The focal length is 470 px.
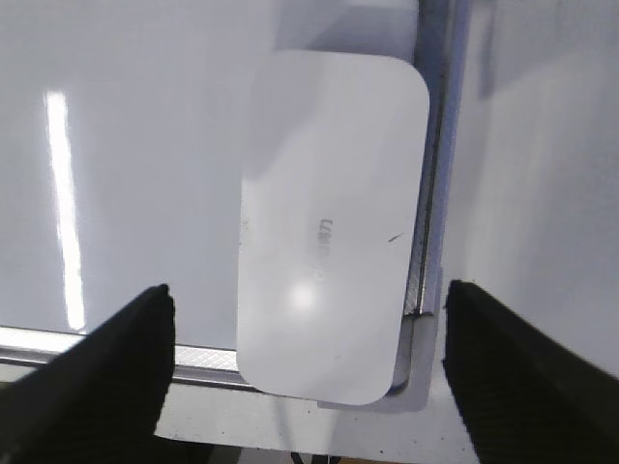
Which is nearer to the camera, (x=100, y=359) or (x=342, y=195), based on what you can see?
(x=100, y=359)

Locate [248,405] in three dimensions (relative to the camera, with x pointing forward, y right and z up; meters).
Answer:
(0.234, -0.031, -0.094)

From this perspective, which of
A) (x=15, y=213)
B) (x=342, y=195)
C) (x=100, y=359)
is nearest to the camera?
(x=100, y=359)

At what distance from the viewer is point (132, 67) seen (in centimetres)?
18.9

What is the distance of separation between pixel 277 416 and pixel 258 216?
0.120 meters

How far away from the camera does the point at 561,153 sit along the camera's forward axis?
187mm

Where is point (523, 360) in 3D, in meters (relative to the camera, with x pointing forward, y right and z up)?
(0.082, 0.037, -0.025)

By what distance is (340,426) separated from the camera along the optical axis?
233 mm

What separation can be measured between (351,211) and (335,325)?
0.144ft

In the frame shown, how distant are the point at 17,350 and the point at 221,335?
9.8 cm

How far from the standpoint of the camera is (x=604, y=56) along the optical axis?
0.177 meters

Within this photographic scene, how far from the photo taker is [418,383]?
201mm

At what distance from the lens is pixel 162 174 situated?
198mm

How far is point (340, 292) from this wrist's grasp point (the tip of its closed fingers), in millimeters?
49

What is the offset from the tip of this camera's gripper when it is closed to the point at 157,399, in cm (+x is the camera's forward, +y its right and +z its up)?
(-1.4, -3.4, -1.6)

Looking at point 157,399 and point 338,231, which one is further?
point 338,231

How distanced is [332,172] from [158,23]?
0.301 ft

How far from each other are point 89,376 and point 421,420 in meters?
0.186

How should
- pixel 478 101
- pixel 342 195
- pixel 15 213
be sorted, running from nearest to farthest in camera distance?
pixel 342 195 → pixel 478 101 → pixel 15 213

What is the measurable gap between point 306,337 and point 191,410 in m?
0.100

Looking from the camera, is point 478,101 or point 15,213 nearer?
point 478,101

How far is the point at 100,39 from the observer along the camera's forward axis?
0.614ft

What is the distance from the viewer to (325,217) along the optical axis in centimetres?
16.2

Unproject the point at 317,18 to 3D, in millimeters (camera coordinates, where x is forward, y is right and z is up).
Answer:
(177, 2, 73)

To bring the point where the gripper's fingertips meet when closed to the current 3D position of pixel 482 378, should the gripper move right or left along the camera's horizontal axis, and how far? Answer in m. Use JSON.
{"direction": "right", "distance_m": 0.036}

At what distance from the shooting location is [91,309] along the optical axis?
21.7 centimetres

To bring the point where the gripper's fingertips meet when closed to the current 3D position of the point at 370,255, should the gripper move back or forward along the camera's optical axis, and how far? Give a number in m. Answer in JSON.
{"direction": "forward", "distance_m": 0.042}
